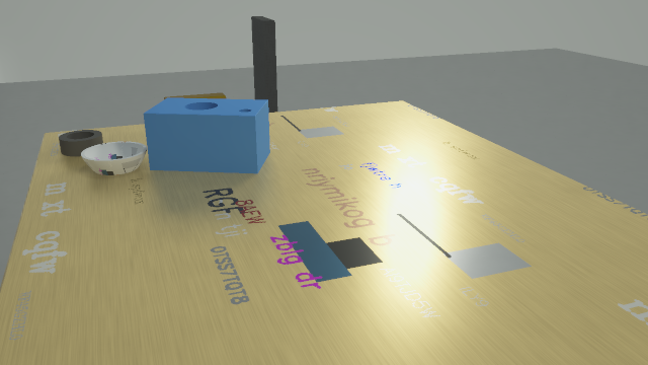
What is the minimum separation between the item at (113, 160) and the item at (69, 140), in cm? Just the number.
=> 3
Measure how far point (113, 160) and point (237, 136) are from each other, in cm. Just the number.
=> 13
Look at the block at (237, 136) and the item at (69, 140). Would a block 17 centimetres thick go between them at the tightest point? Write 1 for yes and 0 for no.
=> 0
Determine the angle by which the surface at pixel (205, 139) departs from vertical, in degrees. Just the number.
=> 0
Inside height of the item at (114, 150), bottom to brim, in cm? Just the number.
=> 2
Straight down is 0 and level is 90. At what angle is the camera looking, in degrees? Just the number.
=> 69
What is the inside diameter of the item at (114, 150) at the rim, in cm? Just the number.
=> 6
